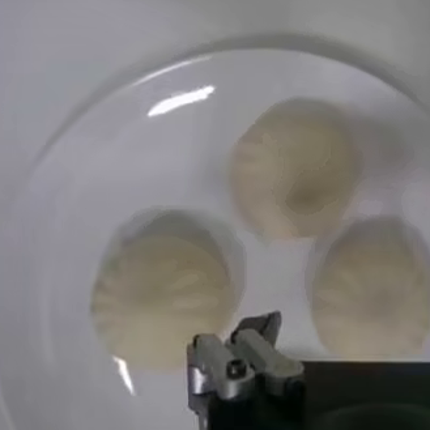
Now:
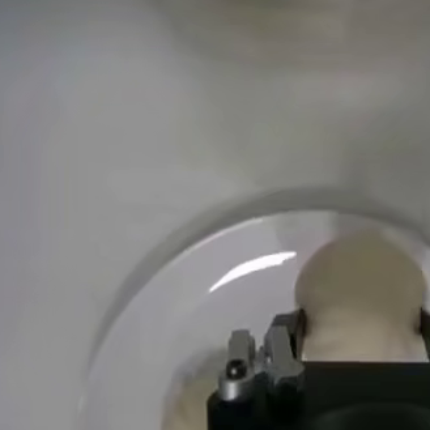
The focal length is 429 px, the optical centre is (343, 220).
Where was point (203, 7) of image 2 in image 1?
out of view
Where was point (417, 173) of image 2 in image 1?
[395, 17]
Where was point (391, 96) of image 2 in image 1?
out of view
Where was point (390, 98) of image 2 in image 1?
out of view
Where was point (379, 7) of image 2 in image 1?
out of view
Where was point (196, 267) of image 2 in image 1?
[115, 115]
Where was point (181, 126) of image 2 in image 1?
out of view
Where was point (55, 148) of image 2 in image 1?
out of view
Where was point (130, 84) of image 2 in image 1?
out of view
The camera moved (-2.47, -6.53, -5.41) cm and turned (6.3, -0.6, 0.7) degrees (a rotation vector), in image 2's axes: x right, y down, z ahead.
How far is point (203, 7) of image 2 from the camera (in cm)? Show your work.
Same point in image 1: out of view, so can't triangulate
Depth by eye: about 34.8 cm
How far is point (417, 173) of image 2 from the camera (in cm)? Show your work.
Same point in image 1: (395, 17)
Lens distortion: small
With the camera's turn undone = (395, 17) rotated by (-6.3, 0.6, -0.7) degrees = (395, 71)
Shift in y = 71 - 173 = -102 px
Pixels from centre = 71 - 220 = -149 px
Depth = (focal length * move down - pixels from centre * move ahead) / shift = (429 * (-6.53) - (-149) * (-5.41)) / (-102) = (-2801.37 - 806.09) / (-102) = -3607.46 / (-102) = 35.4 cm
